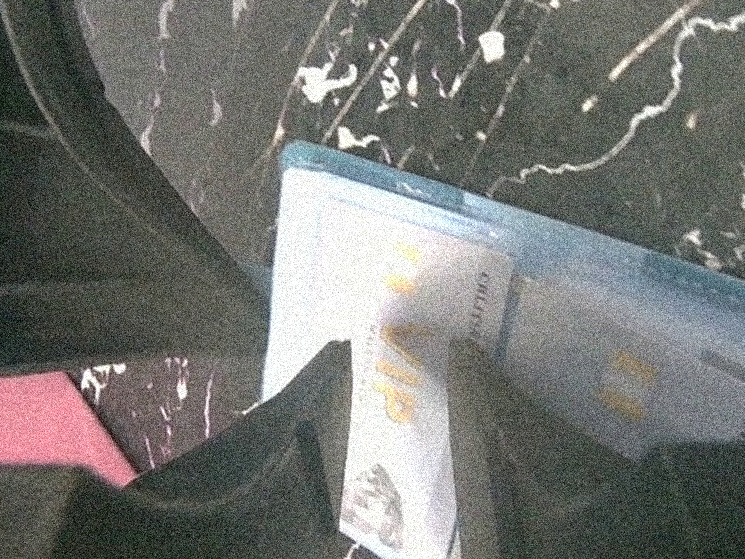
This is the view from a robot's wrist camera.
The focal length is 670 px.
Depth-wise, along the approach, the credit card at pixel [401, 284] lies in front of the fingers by 0.6 in.
